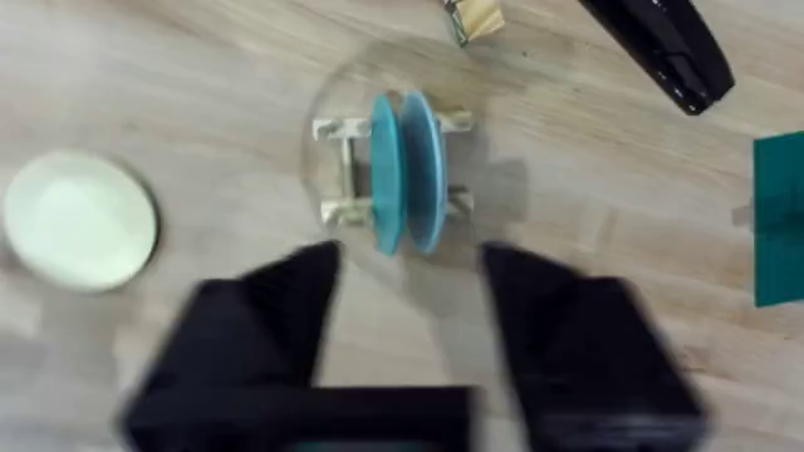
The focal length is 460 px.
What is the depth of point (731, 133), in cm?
39.9
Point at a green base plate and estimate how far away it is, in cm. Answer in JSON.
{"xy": [779, 215], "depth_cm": 41.5}
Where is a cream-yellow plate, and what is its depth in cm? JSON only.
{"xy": [78, 221], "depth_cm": 37.5}
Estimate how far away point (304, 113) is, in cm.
37.3
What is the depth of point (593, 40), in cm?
37.4
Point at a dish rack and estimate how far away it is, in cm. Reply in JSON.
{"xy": [343, 128], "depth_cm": 37.3}
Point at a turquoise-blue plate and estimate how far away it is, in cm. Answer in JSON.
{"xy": [387, 173], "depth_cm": 30.2}
